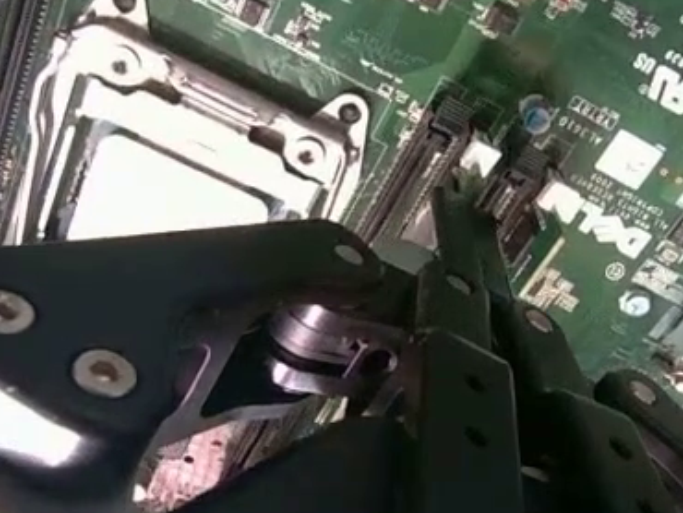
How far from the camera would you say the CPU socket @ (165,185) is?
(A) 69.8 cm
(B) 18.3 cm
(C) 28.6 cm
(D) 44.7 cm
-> B
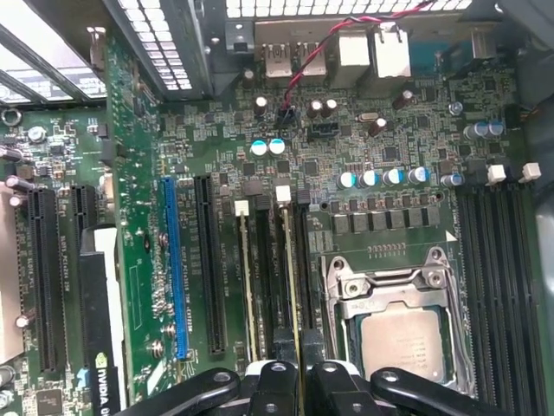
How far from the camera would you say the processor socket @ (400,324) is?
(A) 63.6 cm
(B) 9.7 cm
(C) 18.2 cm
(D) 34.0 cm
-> C
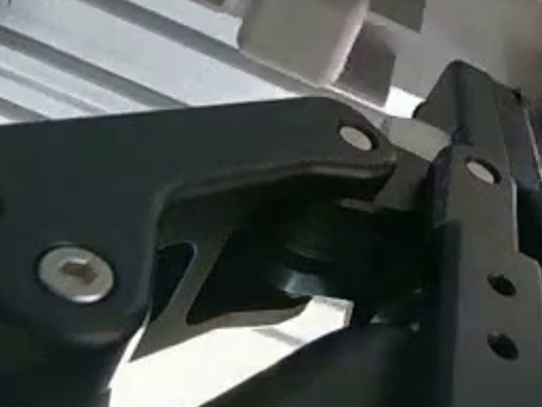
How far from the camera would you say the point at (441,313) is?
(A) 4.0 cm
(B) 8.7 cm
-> B
